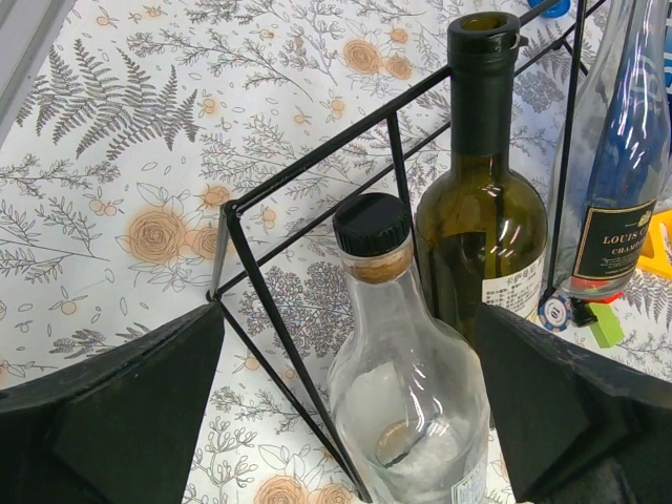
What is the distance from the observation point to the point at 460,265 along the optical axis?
9.43 inches

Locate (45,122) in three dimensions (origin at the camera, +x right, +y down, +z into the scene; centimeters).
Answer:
(-21.8, -9.8, 34.8)

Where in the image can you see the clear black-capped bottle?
(412, 389)

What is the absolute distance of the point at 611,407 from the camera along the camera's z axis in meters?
0.070

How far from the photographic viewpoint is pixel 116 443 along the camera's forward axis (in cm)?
8.4

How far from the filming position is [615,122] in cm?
31.3

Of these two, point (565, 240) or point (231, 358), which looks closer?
point (231, 358)

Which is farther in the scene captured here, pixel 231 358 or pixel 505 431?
pixel 231 358

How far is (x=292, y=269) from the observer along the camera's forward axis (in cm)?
37.7

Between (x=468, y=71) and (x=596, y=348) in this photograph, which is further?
(x=596, y=348)

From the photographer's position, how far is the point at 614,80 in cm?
30.4

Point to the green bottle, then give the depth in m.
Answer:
(483, 200), 0.229 m

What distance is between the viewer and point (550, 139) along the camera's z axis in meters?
0.509

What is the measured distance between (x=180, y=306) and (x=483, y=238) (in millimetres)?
229

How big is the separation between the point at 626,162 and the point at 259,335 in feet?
1.002

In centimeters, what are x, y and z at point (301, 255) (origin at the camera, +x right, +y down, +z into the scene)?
(-2.8, 0.3, 38.3)

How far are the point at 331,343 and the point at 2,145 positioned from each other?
0.286m

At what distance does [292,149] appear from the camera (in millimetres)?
404

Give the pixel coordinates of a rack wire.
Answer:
(276, 315)

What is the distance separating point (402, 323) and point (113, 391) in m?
0.137
